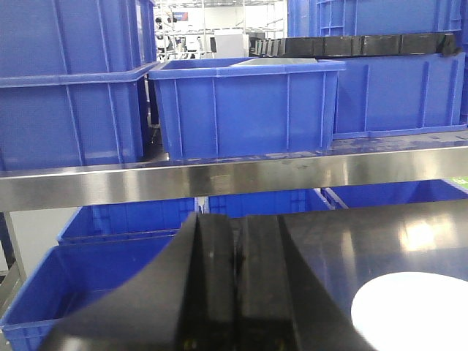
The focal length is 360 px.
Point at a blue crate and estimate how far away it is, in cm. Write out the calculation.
Pixel: (221, 110)
Edges: (159, 110), (334, 102)
Apparent size = √((334 - 159)² + (110 - 102)²) = 175 px
Physical size ≈ 32.2 cm
Distance from the camera = focal length · physical size / apparent size = 360 · 32.2 / 175 = 66.2 cm
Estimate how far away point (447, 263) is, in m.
0.49
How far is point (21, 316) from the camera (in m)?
0.86
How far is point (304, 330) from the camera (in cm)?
6.6
